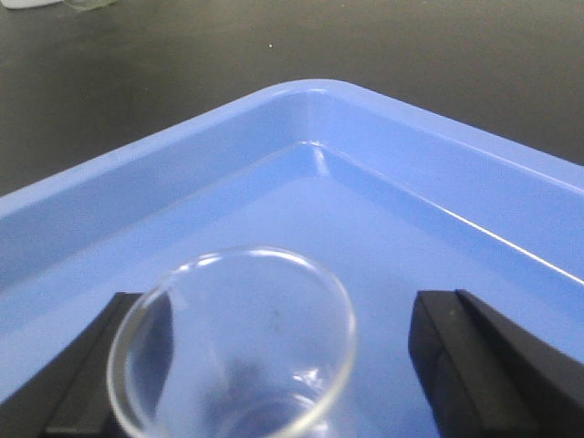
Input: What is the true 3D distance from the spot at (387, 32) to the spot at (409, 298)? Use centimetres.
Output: about 27.7 cm
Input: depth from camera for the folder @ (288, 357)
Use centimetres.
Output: The camera can't see the folder from here.
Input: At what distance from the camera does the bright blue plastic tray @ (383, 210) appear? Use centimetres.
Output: about 19.8 cm
